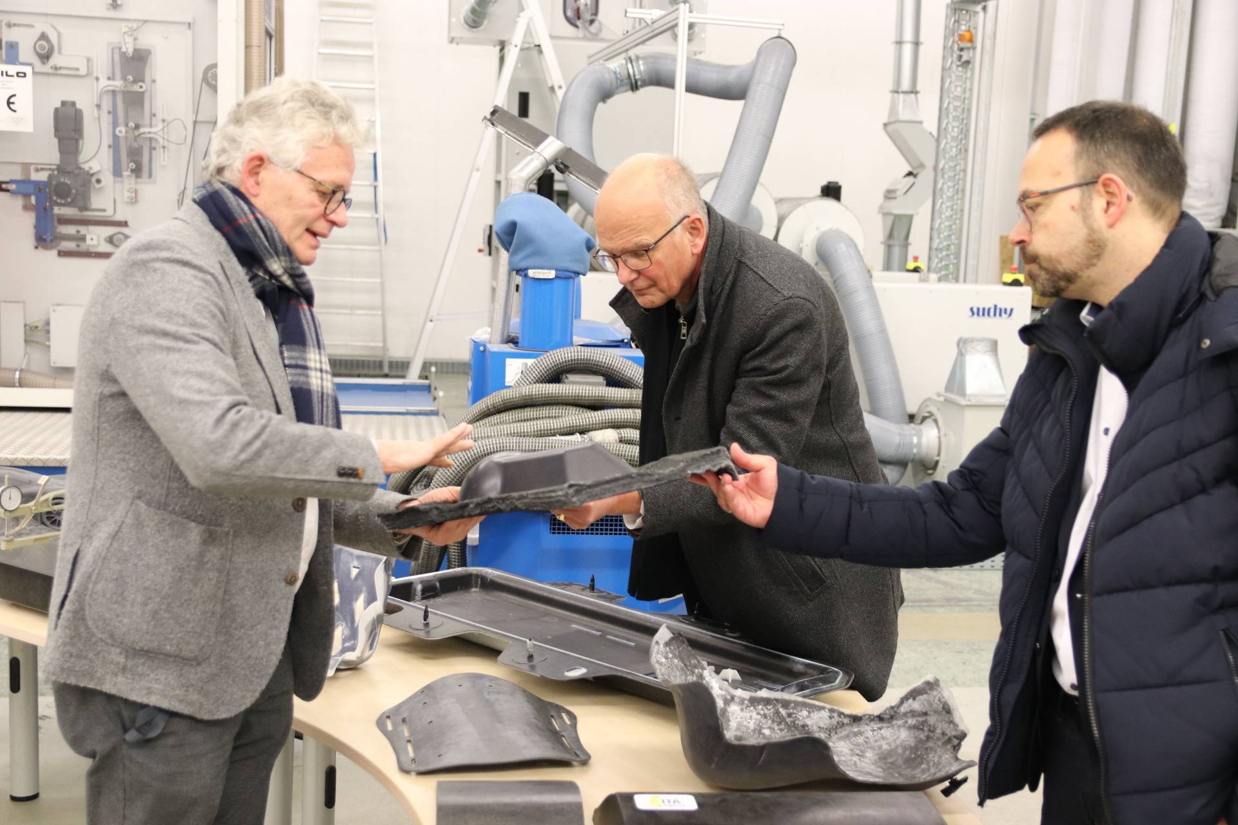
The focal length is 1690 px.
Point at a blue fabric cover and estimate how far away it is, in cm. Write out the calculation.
Location: (541, 235)
Edges: (498, 211), (588, 262)
Size in the image = √((588 - 498)² + (262 - 211)²) = 103 px
True size ≈ 27.5 cm
Distance = focal length · true size / size in the image = 1690 · 27.5 / 103 = 451.2 cm
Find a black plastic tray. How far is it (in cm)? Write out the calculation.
Location: (583, 635)
Edges: (390, 597), (843, 687)
Size in the image = √((843 - 390)² + (687 - 597)²) = 462 px
True size ≈ 87.3 cm
Distance = focal length · true size / size in the image = 1690 · 87.3 / 462 = 319.3 cm
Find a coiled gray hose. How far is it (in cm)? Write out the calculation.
Location: (536, 428)
Edges: (407, 550), (633, 364)
Size in the image = √((633 - 407)² + (550 - 364)²) = 293 px
True size ≈ 73.6 cm
Distance = focal length · true size / size in the image = 1690 · 73.6 / 293 = 424.5 cm
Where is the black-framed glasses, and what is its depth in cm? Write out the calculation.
Location: (634, 255)
Edges: (603, 269), (690, 216)
Size in the image = √((690 - 603)² + (269 - 216)²) = 102 px
True size ≈ 18.8 cm
Distance = focal length · true size / size in the image = 1690 · 18.8 / 102 = 311.5 cm
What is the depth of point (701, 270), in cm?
311.7
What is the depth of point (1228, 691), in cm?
252.1
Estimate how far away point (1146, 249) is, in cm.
262.7
